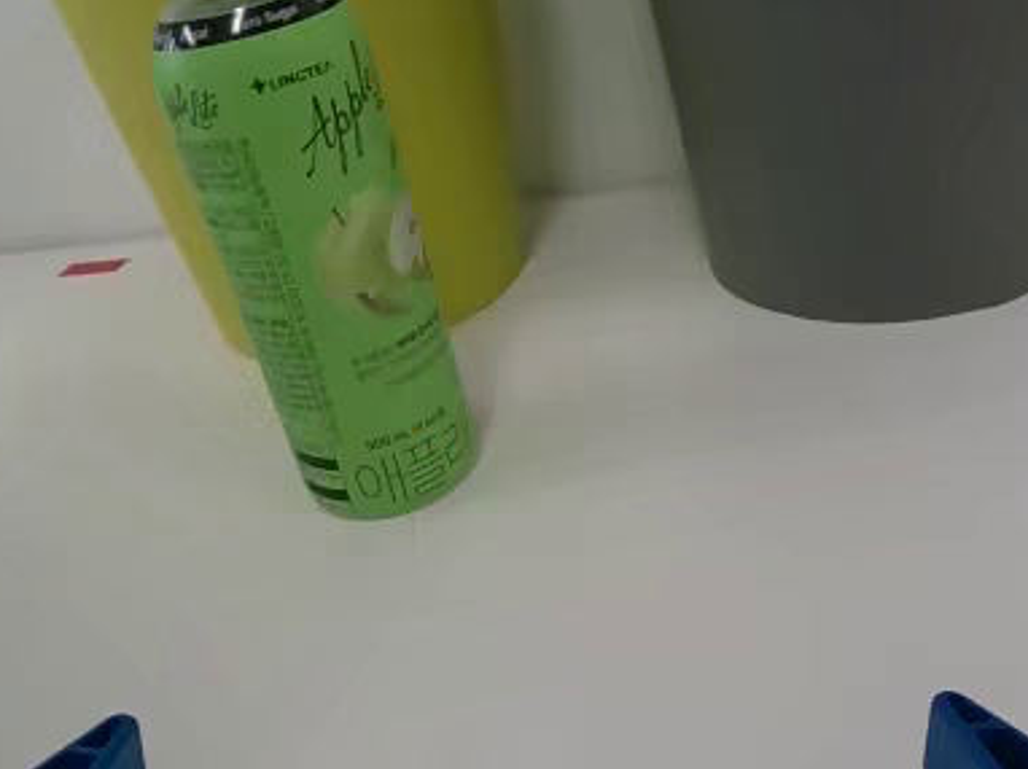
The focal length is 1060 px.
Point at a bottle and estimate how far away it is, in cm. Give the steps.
Location: (278, 114)
Endpoints: (202, 212), (393, 141)
Size in pixels = sqrt((393 - 202)**2 + (212 - 141)**2) = 204 px
True size ~ 6.0 cm
Distance = focal length * true size / size in pixels = 1060 * 6.0 / 204 = 31.2 cm
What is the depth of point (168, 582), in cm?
35.5
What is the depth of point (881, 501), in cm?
31.9
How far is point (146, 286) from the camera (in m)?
0.600
